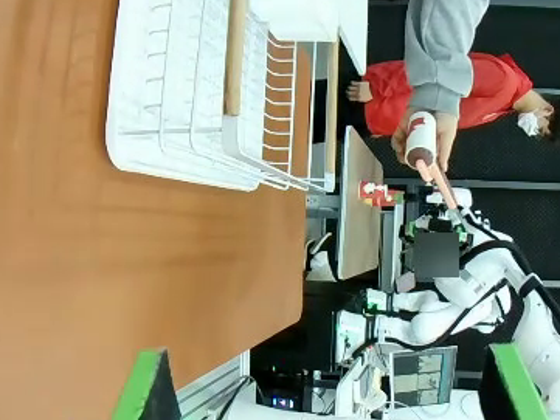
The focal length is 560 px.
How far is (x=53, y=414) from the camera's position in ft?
1.396

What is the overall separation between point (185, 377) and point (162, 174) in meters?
0.256

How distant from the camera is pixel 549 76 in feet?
8.998

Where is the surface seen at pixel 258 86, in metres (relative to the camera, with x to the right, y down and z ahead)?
(-0.037, -0.203, 0.908)

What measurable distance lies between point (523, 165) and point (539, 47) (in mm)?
670

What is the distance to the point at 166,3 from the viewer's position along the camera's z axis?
1.956 ft

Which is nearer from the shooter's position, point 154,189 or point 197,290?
point 154,189

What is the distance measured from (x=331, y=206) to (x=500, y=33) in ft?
5.725

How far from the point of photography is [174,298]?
0.654 meters

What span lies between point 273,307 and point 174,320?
0.412 meters

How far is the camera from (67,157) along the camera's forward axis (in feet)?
1.484

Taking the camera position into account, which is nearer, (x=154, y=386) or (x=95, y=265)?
(x=154, y=386)

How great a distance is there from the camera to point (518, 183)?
2768 millimetres

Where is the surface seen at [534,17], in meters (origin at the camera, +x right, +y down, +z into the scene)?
(1.393, -1.070, 2.764)

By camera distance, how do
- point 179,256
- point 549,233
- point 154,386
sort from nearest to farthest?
point 154,386, point 179,256, point 549,233

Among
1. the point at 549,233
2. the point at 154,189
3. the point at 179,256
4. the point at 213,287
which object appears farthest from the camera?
the point at 549,233

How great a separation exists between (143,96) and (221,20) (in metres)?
0.246

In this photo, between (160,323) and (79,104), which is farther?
(160,323)

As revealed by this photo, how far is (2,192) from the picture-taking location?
0.375 m

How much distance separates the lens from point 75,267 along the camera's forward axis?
18.36 inches

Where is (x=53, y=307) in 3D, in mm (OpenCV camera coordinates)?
(-187, 80, 434)

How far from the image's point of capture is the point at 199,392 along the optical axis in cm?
83.8

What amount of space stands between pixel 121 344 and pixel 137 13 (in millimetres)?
334
